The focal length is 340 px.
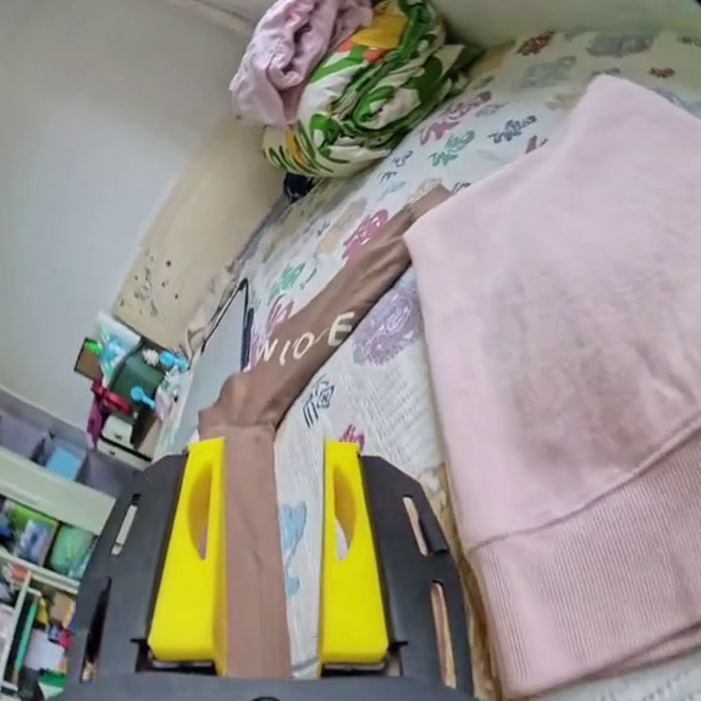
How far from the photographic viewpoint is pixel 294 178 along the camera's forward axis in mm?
2070

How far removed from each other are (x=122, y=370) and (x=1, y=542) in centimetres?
212.9

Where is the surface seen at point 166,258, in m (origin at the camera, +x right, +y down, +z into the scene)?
(-1.428, -0.825, 2.550)

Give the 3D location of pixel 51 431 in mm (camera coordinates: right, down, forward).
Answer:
(-3410, 738, 2892)

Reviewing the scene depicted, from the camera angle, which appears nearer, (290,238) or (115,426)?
(290,238)

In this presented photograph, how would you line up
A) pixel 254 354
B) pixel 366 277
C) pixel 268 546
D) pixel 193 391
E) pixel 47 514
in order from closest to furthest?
pixel 268 546 → pixel 366 277 → pixel 254 354 → pixel 193 391 → pixel 47 514

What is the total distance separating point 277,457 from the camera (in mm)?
589

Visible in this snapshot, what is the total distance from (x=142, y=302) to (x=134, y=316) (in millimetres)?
161

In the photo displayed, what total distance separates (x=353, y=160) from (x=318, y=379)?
902 mm

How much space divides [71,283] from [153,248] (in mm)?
870

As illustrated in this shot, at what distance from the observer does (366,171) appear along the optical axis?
4.189 ft

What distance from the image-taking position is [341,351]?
628 millimetres

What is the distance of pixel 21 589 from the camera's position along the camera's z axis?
1529mm

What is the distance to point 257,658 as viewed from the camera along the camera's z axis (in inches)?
11.74

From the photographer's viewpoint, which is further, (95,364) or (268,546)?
(95,364)

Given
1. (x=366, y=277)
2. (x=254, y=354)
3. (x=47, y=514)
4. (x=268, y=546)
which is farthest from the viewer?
(x=47, y=514)

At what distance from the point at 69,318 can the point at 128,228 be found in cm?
104.5

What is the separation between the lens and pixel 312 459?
1.664ft

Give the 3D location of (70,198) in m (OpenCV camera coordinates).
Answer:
(-2.139, -1.447, 2.152)

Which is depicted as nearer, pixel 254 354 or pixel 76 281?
pixel 254 354

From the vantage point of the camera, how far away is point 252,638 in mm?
326

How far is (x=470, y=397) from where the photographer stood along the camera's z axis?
0.998 ft

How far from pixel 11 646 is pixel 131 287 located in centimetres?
337.4
